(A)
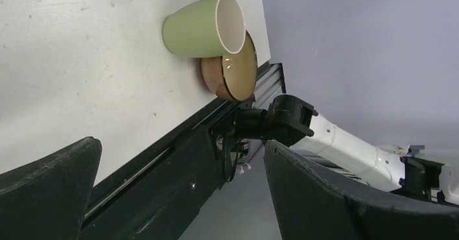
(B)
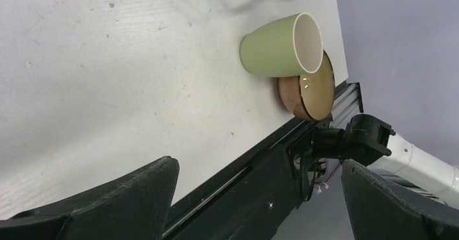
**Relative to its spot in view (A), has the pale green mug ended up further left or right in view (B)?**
right

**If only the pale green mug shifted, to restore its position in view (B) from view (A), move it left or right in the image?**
right

